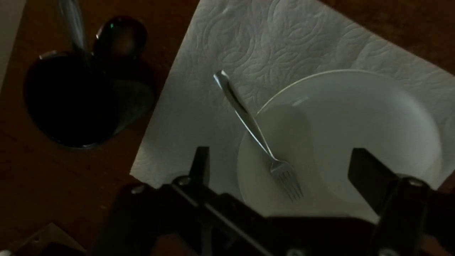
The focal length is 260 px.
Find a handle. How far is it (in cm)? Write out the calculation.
Position in the image: (221, 78)
Opposite edges: (217, 72), (271, 159)
Apparent size = √((271 - 217)² + (159 - 72)²) = 102 px
Physical size ≈ 12.0 cm
Depth = focal length · physical size / apparent size = 260 · 12.0 / 102 = 30.6 cm
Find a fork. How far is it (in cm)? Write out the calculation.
Position in the image: (282, 171)
Opposite edges: (213, 74), (300, 197)
Apparent size = √((300 - 213)² + (197 - 74)²) = 151 px
Physical size ≈ 18.3 cm
Depth = focal length · physical size / apparent size = 260 · 18.3 / 151 = 31.5 cm
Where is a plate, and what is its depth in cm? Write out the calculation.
Position in the image: (343, 110)
Opposite edges: (242, 139), (441, 150)
Apparent size = √((441 - 242)² + (150 - 139)²) = 199 px
Physical size ≈ 21.8 cm
Depth = focal length · physical size / apparent size = 260 · 21.8 / 199 = 28.5 cm
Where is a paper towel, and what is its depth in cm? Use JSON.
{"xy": [275, 41], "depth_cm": 28.2}
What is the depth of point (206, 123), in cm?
31.7
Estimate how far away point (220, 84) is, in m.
0.300
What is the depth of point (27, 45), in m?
0.308
